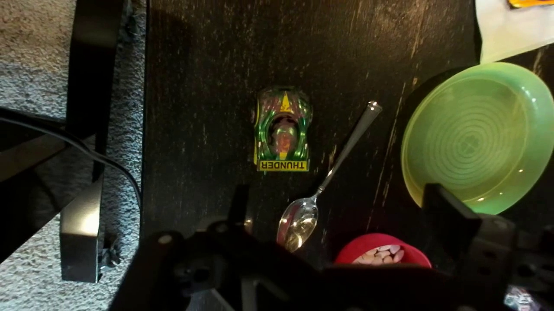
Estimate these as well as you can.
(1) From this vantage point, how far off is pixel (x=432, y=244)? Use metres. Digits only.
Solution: 0.416
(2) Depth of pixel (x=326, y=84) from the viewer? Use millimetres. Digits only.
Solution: 334
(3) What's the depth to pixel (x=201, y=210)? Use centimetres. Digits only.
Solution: 35.5
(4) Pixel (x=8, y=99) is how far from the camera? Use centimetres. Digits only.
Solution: 66.7
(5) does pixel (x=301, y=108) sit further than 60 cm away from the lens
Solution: No
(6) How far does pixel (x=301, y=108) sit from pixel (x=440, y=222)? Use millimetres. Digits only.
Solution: 187
